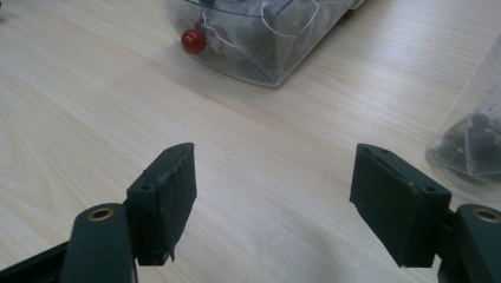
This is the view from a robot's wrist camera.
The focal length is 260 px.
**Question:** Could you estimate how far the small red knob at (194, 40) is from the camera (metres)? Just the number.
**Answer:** 0.18

